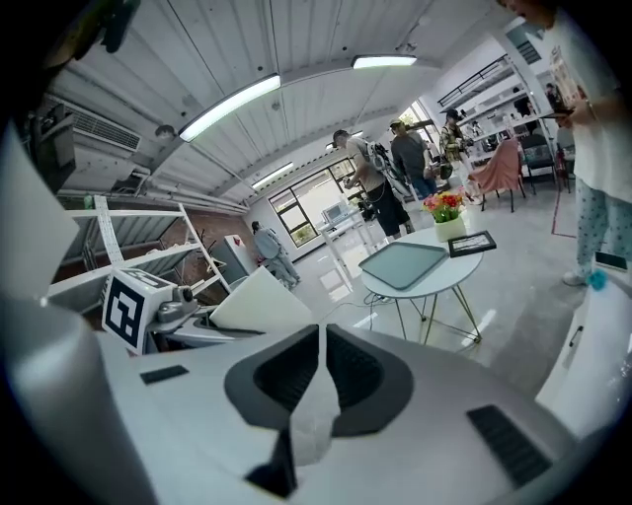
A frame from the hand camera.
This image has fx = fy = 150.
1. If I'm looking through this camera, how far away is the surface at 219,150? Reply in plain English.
The estimated depth of the surface at 219,150 from the camera is 2.01 m.
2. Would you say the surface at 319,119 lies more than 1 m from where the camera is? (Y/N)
Y.
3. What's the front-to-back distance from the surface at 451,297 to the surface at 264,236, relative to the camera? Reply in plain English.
The depth gap between the surface at 451,297 and the farther surface at 264,236 is 1.96 m.
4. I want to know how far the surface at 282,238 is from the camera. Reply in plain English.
Seen from the camera, the surface at 282,238 lies at a depth of 4.73 m.
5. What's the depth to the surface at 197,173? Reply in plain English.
By my estimate, the surface at 197,173 is 2.13 m from the camera.
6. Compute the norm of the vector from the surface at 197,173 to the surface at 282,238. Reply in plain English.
From the surface at 197,173 to the surface at 282,238 it is 2.99 m.
